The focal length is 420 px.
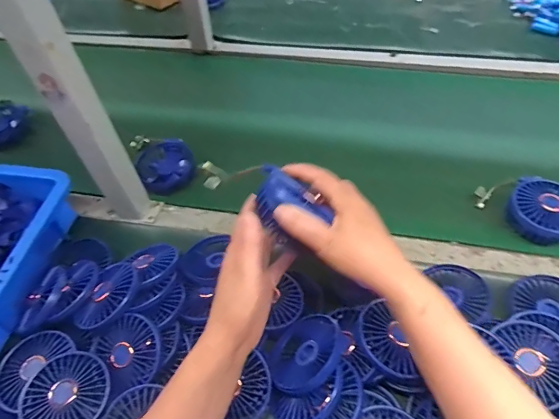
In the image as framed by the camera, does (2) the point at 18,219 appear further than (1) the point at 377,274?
Yes

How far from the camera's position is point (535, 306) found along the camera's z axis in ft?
1.600

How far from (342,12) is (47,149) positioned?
66.8 centimetres

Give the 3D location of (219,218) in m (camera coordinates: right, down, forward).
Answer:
(-0.087, 0.014, 0.620)

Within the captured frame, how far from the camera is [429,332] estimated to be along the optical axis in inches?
13.00

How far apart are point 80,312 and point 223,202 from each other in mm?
239

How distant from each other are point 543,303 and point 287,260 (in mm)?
303

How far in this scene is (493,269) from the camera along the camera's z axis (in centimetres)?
52.9

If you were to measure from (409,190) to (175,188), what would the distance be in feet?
1.155

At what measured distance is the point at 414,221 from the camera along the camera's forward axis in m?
0.646

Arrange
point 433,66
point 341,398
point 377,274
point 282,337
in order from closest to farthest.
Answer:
point 377,274 < point 341,398 < point 282,337 < point 433,66

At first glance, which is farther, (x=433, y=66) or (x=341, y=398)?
(x=433, y=66)

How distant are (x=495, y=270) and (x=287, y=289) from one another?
26.1cm

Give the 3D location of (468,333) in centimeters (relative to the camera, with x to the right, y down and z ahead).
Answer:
(14.7, 9.7, 33.0)

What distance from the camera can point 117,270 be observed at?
1.671ft

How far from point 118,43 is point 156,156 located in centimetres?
35.0

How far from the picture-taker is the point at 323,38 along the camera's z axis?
0.901 meters

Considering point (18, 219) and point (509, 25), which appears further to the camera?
point (509, 25)

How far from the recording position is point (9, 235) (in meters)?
0.528

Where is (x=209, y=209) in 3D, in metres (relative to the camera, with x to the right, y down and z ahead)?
(-0.103, 0.000, 0.621)

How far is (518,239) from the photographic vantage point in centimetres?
60.7

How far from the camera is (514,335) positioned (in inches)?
17.64

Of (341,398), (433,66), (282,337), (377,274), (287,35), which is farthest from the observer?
(287,35)
